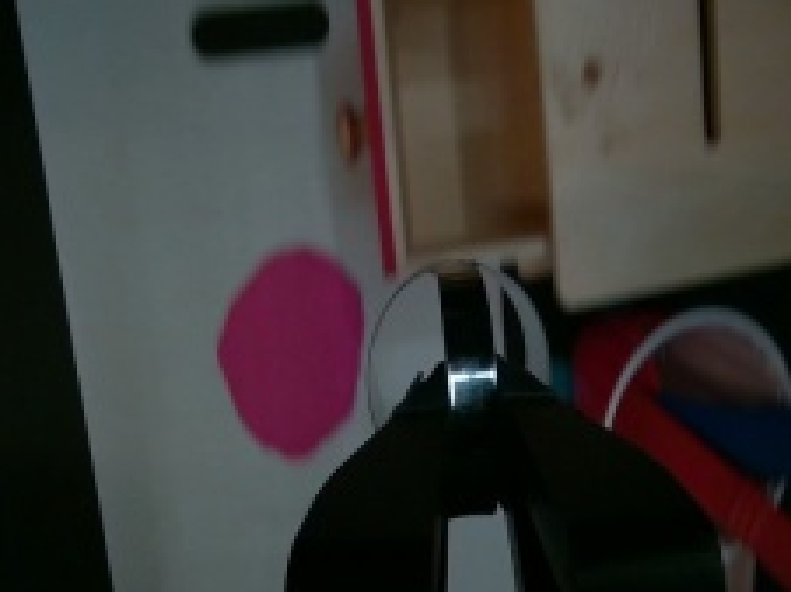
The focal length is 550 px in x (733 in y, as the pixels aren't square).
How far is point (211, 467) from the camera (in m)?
0.356
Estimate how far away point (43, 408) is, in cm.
34.4
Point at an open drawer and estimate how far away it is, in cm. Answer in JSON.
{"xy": [449, 96], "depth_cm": 33.1}
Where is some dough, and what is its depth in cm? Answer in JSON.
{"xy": [295, 341], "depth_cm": 34.8}
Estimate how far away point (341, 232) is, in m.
0.341
